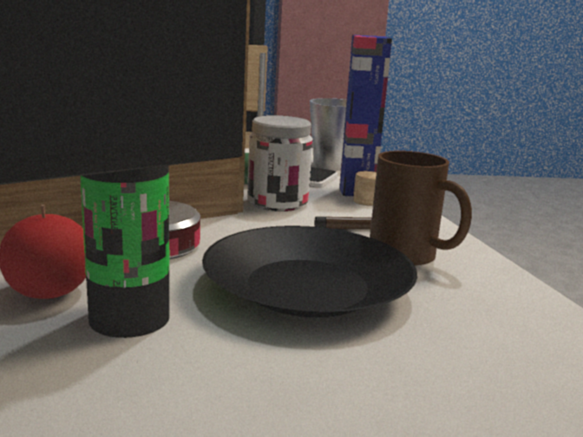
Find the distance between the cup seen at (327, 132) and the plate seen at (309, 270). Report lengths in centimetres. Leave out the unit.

39.0

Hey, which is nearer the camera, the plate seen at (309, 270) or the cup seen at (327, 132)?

plate

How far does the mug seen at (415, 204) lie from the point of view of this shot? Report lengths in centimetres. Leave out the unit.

57.3

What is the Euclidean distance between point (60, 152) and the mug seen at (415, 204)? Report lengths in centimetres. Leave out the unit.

36.8

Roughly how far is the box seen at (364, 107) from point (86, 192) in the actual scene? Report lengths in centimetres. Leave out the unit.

44.2

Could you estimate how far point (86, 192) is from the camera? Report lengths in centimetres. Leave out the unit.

40.9

